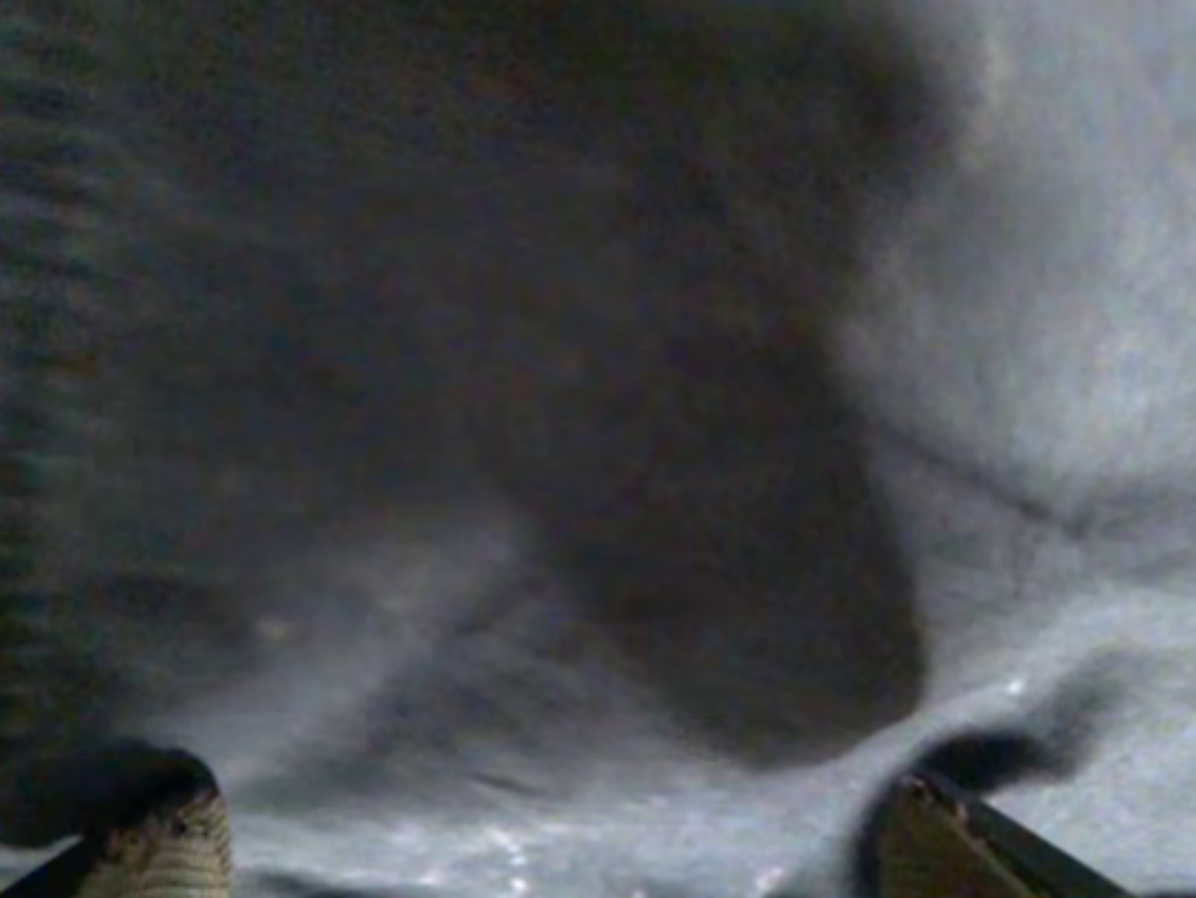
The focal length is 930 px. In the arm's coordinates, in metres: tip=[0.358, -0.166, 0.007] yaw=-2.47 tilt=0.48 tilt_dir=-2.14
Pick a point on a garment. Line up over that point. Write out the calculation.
Garment: at (759, 402)
Where the gripper would land: (492, 753)
Gap right in the picture: about 0.033 m
Gap up in the picture: about 0.039 m
Picture right, in the arm's axes = (cos(yaw), sin(yaw)) = (cos(-2.47), sin(-2.47)) = (-0.783, -0.622)
Picture up, in the arm's axes = (-sin(yaw), cos(yaw)) = (0.622, -0.783)
Move = gap right * picture right + gap up * picture up = 0.033 * (-0.783, -0.622) + 0.039 * (0.622, -0.783) = (-0.002, -0.051) m
Target = tip + move = (0.358, -0.166) + (-0.002, -0.051) = (0.356, -0.217) m
Length of the move = sqrt((-0.002)^2 + (-0.051)^2) = 0.051 m
Lined up already (within 0.02 m)? 0.051 >= 0.02, so no
